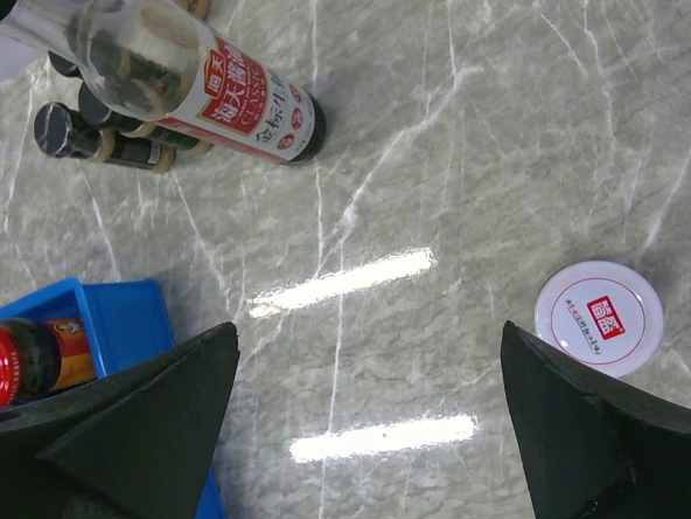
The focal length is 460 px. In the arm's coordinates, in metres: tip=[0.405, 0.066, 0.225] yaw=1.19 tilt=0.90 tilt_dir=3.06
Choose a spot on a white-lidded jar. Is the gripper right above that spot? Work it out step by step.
White-lidded jar: pixel (598, 310)
Going straight down, the gripper lands at: (477, 295)
Gap right in the image ≈ 0.078 m
Gap up in the image ≈ -0.001 m
Image right, in the arm's axes = (cos(yaw), sin(yaw)) = (cos(1.19), sin(1.19)) = (0.372, 0.928)
Image up, in the arm's axes = (-sin(yaw), cos(yaw)) = (-0.928, 0.372)
Move = gap right × image right + gap up × image up = 0.078 × (0.372, 0.928) + (-0.001) × (-0.928, 0.372) = (0.030, 0.072) m
Target = tip + move = (0.405, 0.066) + (0.030, 0.072) = (0.435, 0.138) m
Length of the move = √(0.030² + 0.072²) = 0.078 m
Lined up (within 0.02 m)? 0.078 ≥ 0.02, so no
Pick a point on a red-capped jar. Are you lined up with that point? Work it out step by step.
Red-capped jar: pixel (44, 355)
Going straight down, the gripper lands at: (477, 295)
Gap right in the image ≈ -0.305 m
Gap up in the image ≈ -0.046 m
Image right, in the arm's axes = (cos(yaw), sin(yaw)) = (cos(1.19), sin(1.19)) = (0.372, 0.928)
Image up, in the arm's axes = (-sin(yaw), cos(yaw)) = (-0.928, 0.372)
Move = gap right × image right + gap up × image up = -0.305 × (0.372, 0.928) + (-0.046) × (-0.928, 0.372) = (-0.071, -0.300) m
Target = tip + move = (0.405, 0.066) + (-0.071, -0.300) = (0.334, -0.234) m
Length of the move = √((-0.071)² + (-0.300)²) = 0.308 m
Lined up (within 0.02 m)? 0.308 ≥ 0.02, so no
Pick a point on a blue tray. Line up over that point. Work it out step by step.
Blue tray: pixel (123, 315)
Going straight down, the gripper lands at: (477, 295)
Gap right in the image ≈ -0.299 m
Gap up in the image ≈ -0.021 m
Image right, in the arm's axes = (cos(yaw), sin(yaw)) = (cos(1.19), sin(1.19)) = (0.372, 0.928)
Image up, in the arm's axes = (-sin(yaw), cos(yaw)) = (-0.928, 0.372)
Move = gap right × image right + gap up × image up = -0.299 × (0.372, 0.928) + (-0.021) × (-0.928, 0.372) = (-0.092, -0.285) m
Target = tip + move = (0.405, 0.066) + (-0.092, -0.285) = (0.313, -0.219) m
Length of the move = √((-0.092)² + (-0.285)²) = 0.299 m
Already lined up (within 0.02 m)? 0.299 ≥ 0.02, so no
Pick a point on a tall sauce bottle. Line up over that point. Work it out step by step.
Tall sauce bottle: pixel (148, 59)
Going straight down, the gripper lands at: (477, 295)
Gap right in the image ≈ -0.131 m
Gap up in the image ≈ 0.124 m
Image right, in the arm's axes = (cos(yaw), sin(yaw)) = (cos(1.19), sin(1.19)) = (0.372, 0.928)
Image up, in the arm's axes = (-sin(yaw), cos(yaw)) = (-0.928, 0.372)
Move = gap right × image right + gap up × image up = -0.131 × (0.372, 0.928) + 0.124 × (-0.928, 0.372) = (-0.164, -0.075) m
Target = tip + move = (0.405, 0.066) + (-0.164, -0.075) = (0.241, -0.009) m
Length of the move = √((-0.164)² + (-0.075)²) = 0.180 m
Already lined up (within 0.02 m)? 0.180 ≥ 0.02, so no
